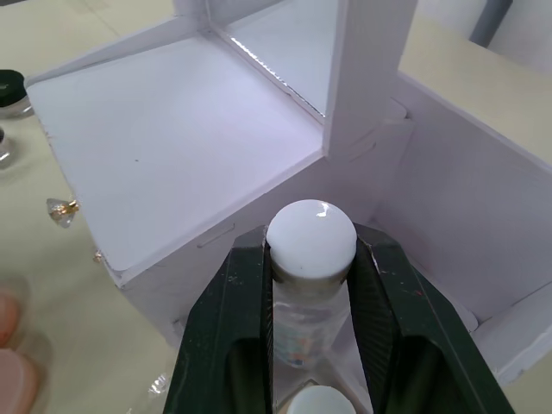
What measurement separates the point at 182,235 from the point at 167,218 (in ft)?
0.041

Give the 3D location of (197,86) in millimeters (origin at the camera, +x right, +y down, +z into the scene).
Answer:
(-47, -70, 204)

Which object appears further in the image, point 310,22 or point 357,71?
point 310,22

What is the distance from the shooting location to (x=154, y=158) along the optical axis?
0.558ft

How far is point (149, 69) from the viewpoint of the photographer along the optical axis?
21.6cm

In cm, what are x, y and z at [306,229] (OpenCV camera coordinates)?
(0.8, 0.7, 8.6)

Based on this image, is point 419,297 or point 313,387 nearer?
point 419,297

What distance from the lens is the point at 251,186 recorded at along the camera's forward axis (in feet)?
0.516

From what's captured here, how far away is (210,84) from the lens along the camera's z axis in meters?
0.205

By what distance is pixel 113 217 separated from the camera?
5.89 inches

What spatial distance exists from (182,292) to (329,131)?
0.101 m

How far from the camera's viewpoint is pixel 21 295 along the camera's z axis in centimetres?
25.0

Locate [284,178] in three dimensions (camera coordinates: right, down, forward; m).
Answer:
(0.004, -0.011, 0.156)

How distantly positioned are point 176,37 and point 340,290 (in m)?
0.220

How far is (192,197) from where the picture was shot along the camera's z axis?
6.10 inches

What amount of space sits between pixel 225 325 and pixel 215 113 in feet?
0.489

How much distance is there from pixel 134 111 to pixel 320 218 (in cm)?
15.0

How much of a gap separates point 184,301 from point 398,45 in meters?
0.147

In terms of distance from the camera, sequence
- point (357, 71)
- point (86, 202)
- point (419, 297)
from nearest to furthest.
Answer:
point (419, 297) → point (357, 71) → point (86, 202)

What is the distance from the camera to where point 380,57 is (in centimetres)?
12.7

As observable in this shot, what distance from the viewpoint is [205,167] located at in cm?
16.5

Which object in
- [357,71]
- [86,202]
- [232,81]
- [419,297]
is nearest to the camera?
[419,297]

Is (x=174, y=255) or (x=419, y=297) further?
(x=174, y=255)
